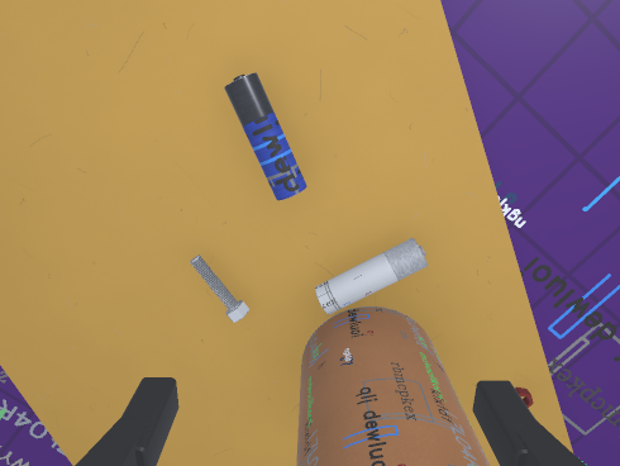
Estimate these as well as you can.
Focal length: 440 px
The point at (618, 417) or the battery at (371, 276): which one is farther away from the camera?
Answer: point at (618, 417)
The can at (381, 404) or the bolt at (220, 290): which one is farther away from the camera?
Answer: bolt
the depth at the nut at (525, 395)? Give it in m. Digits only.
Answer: 0.22
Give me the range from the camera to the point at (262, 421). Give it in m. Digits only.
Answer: 0.23
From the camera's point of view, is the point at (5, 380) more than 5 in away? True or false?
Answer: True
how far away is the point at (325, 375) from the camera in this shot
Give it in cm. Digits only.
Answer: 17
